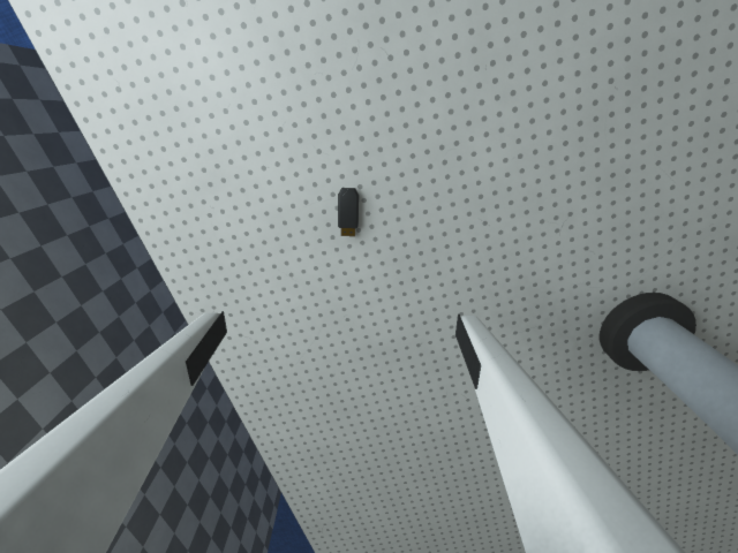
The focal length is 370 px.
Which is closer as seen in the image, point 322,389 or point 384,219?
point 384,219

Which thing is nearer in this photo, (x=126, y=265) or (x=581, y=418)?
(x=581, y=418)

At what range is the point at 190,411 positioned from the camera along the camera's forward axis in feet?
2.745

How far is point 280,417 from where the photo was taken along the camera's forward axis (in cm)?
46.5

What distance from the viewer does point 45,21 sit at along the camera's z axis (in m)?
0.298

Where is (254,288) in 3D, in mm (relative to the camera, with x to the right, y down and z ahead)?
(-121, 13, 393)

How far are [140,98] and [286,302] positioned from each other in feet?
0.739

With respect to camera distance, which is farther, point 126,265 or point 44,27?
point 126,265

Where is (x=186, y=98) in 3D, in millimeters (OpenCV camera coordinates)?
(-157, -153, 320)

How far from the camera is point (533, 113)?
0.325m

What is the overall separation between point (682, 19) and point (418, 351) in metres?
0.373

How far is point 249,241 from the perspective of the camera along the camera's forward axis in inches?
14.65

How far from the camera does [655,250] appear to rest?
0.376 metres

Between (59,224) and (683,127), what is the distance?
860 mm

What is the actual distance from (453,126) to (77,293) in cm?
66.6

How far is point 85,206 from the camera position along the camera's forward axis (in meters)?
0.696

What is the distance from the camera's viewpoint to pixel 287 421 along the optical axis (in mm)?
468
